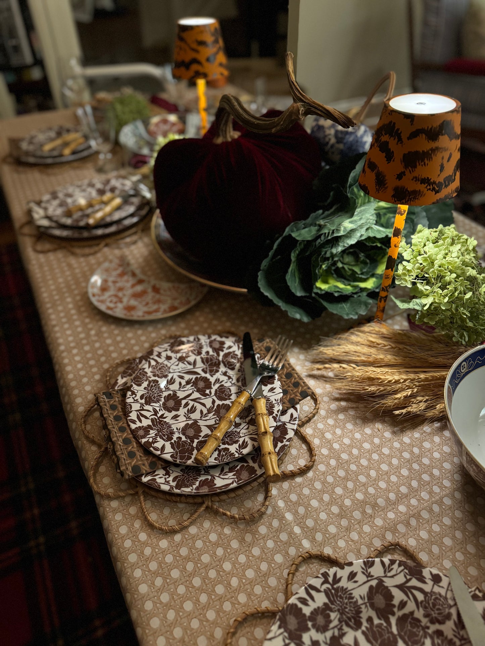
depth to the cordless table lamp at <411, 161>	90.7cm
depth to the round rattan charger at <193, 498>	89.9cm
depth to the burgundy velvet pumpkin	115.1cm
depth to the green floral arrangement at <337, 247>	109.2cm
